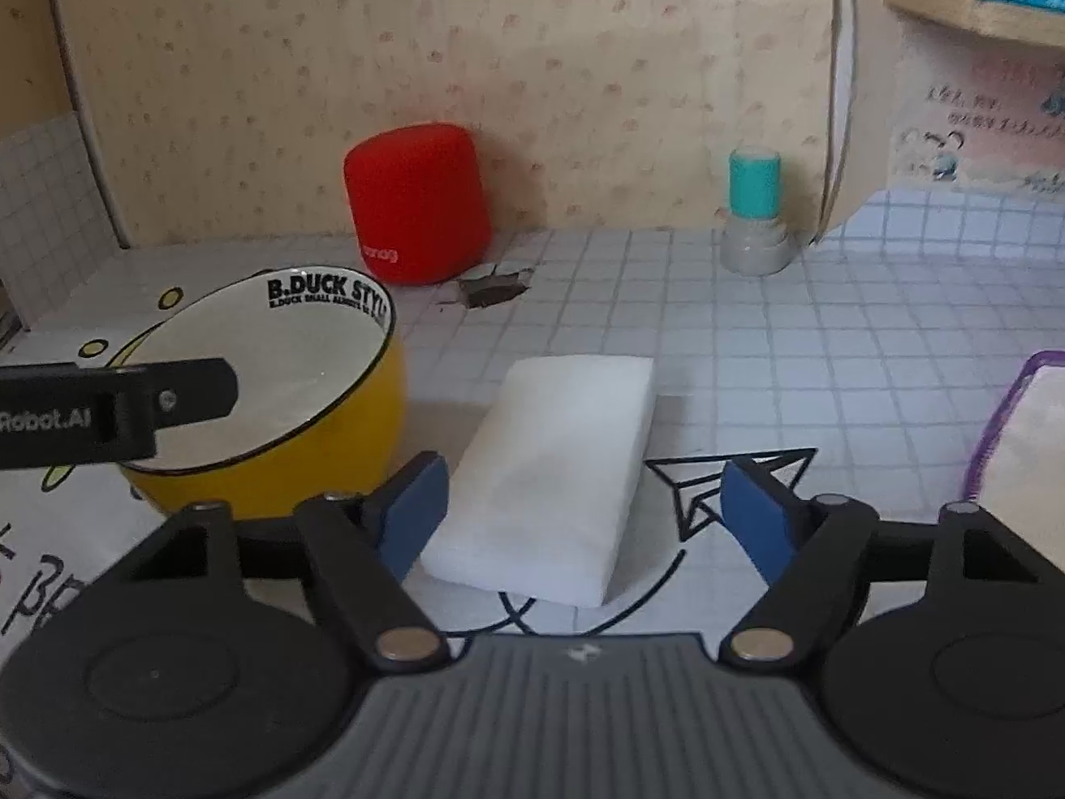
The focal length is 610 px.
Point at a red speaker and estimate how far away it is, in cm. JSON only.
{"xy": [416, 193], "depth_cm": 31.1}
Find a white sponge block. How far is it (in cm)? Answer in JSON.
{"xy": [542, 487], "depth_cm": 19.0}
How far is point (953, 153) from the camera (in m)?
0.280
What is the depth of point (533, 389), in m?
0.230
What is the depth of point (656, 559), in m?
0.179
